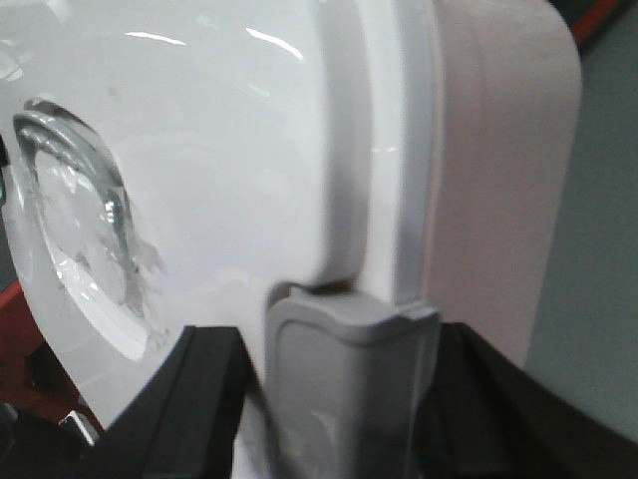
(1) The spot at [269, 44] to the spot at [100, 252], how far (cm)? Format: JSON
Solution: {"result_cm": 10.8}
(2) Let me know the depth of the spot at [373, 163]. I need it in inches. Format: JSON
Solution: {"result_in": 3.4}
